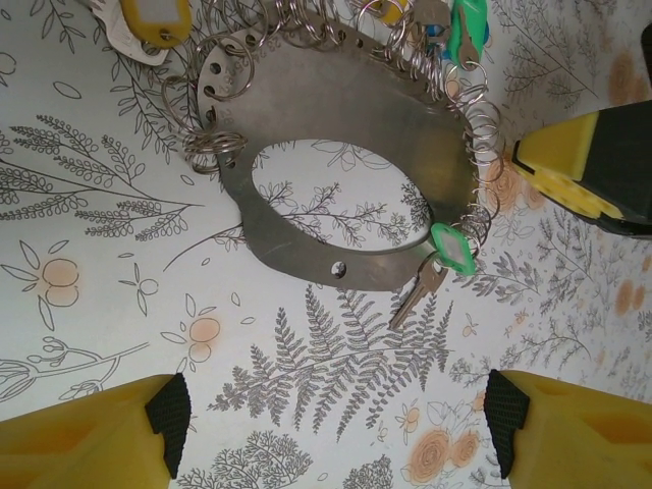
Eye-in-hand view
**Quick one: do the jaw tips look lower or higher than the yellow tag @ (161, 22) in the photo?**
The jaw tips are lower in the photo.

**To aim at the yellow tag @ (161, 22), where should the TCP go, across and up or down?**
About 6.1 centimeters to the left and 8.2 centimeters up.

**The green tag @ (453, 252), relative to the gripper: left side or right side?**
Right for the green tag @ (453, 252).

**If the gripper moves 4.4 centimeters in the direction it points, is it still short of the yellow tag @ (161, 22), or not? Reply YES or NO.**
YES

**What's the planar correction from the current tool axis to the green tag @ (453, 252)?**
To center the green tag @ (453, 252) on the tool axis, the gripper moves 7.1 centimeters to the right and 3.4 centimeters down.

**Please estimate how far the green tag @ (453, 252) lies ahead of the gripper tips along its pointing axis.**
Around 13.9 centimeters forward.

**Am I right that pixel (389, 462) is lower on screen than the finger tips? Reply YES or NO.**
YES.

